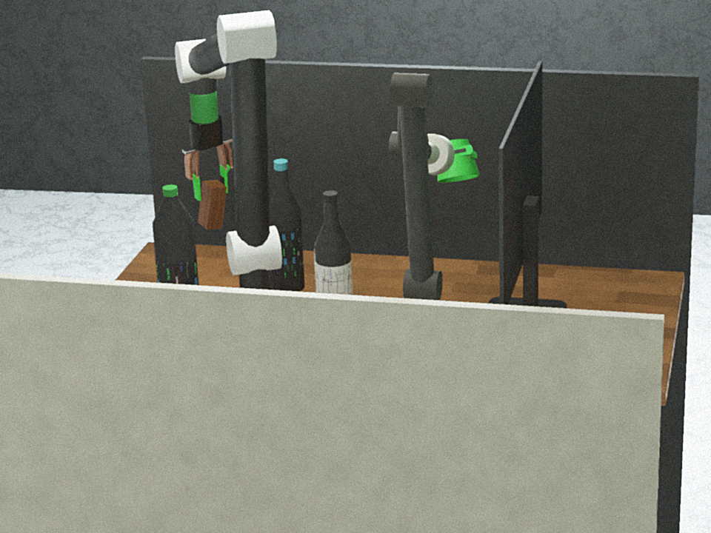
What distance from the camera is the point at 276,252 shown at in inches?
141.63

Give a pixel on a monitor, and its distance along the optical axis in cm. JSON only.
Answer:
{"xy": [522, 200], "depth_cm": 356.3}

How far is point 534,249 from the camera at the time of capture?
11.798 feet

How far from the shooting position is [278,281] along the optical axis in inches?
152.66

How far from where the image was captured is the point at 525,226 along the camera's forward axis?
11.744 feet

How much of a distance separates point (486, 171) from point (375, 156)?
261 millimetres

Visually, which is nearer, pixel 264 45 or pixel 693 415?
pixel 264 45

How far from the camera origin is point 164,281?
12.115ft

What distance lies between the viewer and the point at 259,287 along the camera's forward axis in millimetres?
3627

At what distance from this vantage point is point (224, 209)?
4.100 meters

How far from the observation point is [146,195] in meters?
7.110

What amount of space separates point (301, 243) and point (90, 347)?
76.7 cm

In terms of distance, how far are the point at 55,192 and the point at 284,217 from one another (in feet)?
11.628

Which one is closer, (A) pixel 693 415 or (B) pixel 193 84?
(B) pixel 193 84

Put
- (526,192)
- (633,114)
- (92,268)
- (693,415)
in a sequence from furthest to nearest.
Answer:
(92,268) > (693,415) > (633,114) > (526,192)

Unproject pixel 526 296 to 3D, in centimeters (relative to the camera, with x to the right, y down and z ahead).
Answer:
(35.7, 6.3, 364.2)

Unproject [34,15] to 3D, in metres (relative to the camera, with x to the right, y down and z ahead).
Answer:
(-1.270, -0.995, 6.899)

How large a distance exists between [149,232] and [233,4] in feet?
3.070
